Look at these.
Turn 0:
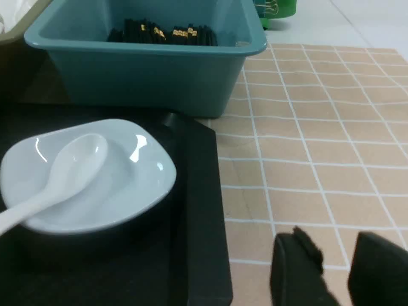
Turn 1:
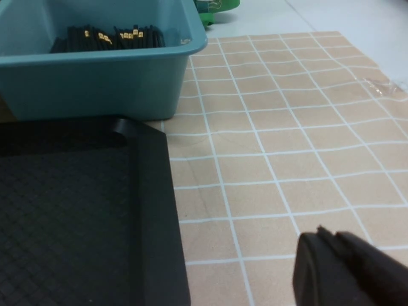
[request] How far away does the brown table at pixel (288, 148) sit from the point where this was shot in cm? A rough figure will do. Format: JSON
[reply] {"value_cm": 38}
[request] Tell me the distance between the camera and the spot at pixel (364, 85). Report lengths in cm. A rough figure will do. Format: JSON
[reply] {"value_cm": 49}
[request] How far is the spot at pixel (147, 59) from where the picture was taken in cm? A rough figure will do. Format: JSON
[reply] {"value_cm": 34}
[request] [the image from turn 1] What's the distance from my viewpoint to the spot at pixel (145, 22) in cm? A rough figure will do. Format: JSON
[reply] {"value_cm": 60}
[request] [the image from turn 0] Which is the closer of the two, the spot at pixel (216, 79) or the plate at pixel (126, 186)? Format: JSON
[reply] {"value": "plate at pixel (126, 186)"}
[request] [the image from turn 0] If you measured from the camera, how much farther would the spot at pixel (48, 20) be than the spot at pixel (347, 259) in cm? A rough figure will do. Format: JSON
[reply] {"value_cm": 10}
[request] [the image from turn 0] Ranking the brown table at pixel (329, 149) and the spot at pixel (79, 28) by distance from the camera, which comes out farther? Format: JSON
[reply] {"value": "spot at pixel (79, 28)"}
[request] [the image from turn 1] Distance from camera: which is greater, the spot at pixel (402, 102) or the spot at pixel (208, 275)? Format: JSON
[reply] {"value": "spot at pixel (402, 102)"}
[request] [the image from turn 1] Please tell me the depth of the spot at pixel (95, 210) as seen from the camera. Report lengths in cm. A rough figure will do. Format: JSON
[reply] {"value_cm": 30}
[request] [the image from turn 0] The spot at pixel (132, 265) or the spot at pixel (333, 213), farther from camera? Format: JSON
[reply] {"value": "spot at pixel (333, 213)"}
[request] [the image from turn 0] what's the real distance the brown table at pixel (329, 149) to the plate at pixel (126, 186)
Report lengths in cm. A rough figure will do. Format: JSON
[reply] {"value_cm": 21}
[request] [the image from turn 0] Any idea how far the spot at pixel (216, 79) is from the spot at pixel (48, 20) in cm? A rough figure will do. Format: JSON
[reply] {"value_cm": 18}
